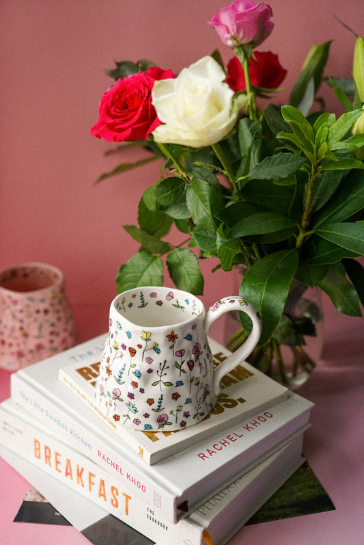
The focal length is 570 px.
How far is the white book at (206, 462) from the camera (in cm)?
59.4
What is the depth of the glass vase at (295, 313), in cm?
77.9
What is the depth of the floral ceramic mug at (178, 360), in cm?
56.7
